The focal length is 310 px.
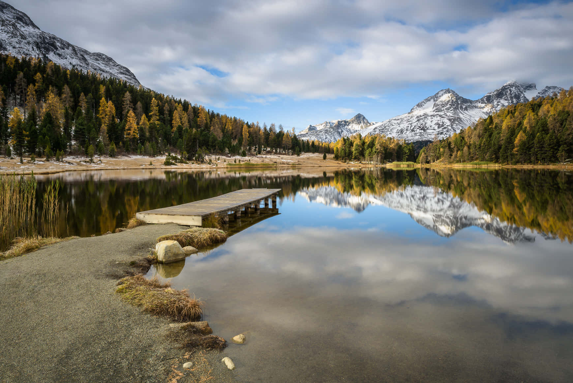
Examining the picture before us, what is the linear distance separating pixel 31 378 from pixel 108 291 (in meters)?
3.22

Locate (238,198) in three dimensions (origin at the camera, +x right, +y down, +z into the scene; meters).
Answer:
(-3.41, 0.53, 22.05)

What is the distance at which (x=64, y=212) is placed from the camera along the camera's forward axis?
19109mm

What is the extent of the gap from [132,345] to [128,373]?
2.58 feet

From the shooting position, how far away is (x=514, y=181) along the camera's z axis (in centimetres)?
4359

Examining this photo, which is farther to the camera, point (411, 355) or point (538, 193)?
point (538, 193)

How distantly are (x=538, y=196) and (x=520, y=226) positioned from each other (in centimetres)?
1319

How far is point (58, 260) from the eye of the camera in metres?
9.55

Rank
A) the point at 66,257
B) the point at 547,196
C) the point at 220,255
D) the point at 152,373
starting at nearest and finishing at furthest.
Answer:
the point at 152,373 → the point at 66,257 → the point at 220,255 → the point at 547,196

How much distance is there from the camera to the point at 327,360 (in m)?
5.32

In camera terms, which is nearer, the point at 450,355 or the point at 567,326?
the point at 450,355

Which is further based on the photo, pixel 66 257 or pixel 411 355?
pixel 66 257

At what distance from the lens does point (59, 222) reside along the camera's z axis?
54.4 ft

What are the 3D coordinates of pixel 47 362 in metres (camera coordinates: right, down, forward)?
(-3.58, 2.56, 4.66)

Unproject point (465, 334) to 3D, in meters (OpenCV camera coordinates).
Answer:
(3.64, 2.90, 6.30)

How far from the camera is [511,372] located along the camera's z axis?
510 cm

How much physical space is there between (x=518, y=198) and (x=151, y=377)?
30.8m

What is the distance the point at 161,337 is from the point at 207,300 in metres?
2.18

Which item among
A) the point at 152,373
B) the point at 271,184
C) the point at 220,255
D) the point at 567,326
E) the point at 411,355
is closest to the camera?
the point at 152,373

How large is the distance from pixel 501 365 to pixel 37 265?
11.5 metres

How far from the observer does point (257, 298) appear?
7922 mm

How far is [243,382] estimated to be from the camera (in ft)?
15.1

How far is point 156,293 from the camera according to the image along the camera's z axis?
7297mm
